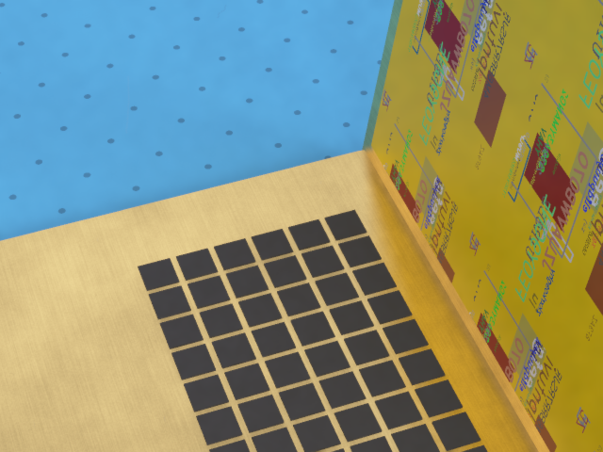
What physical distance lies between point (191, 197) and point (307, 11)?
17.7cm

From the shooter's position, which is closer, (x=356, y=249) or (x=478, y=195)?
(x=478, y=195)

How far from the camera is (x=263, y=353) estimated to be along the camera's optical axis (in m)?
0.684

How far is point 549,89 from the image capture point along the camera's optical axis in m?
0.595

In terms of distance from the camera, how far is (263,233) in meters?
0.739

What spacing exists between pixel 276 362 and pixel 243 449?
5.0cm

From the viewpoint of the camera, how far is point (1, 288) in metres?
0.714

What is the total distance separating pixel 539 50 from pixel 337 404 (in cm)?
17.9

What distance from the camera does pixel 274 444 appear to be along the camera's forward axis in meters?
0.649

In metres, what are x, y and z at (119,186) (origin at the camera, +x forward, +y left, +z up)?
(0.780, 0.094, 0.020)

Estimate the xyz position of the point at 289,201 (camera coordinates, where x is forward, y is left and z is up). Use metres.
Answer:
(0.755, 0.006, 0.012)

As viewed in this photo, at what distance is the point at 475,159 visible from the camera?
664mm

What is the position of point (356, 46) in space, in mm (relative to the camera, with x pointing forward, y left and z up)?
(859, -31, 102)

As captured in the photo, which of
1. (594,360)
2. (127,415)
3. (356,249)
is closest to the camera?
(594,360)

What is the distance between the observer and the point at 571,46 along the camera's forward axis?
57.6 centimetres

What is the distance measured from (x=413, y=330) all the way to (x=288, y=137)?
158mm

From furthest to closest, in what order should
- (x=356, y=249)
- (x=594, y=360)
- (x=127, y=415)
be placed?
1. (x=356, y=249)
2. (x=127, y=415)
3. (x=594, y=360)

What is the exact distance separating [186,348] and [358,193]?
130mm

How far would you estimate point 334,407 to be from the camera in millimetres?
663

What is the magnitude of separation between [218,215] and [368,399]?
0.443 ft

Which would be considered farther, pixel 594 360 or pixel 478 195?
pixel 478 195

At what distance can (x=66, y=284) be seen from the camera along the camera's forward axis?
71.6 centimetres

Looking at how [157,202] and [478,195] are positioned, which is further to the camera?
[157,202]
